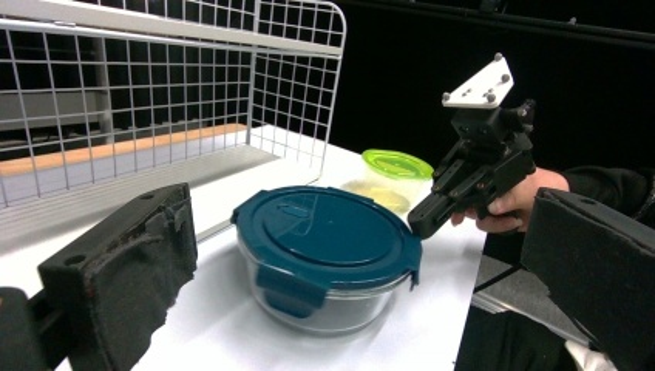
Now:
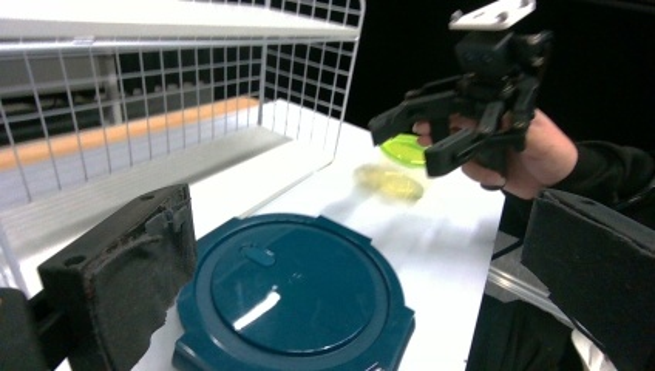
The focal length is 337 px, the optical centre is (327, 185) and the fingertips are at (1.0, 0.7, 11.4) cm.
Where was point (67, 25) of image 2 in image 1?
[49, 6]
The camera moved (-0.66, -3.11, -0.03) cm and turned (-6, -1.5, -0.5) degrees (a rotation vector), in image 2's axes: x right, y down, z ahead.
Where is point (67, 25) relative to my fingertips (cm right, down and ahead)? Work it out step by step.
In image 1: (49, 6)
Lens distortion: small
Without the rotation = (49, 6) rotated by (6, 1.5, 0.5) degrees = (48, -40)
Disparity in y = -40 − 25 = -65 px
Pixels from centre = -40 − 185 = -225 px
Depth = (focal length × move down − pixels from centre × move ahead) / disparity = (337 × (-3.11) − (-225) × (-0.03)) / (-65) = (-1048.07 − 6.75) / (-65) = -1054.82 / (-65) = 16.2 cm
Right of the camera ≈ -12.7 cm
Down from the camera ≈ -7.9 cm
From the fingertips = (right, down, depth) − fingertips = (-12.7, -7.9, 16.2) − (1.0, 0.7, 11.4) = (-13.7, -8.6, 4.8) cm
Between the fingers? no
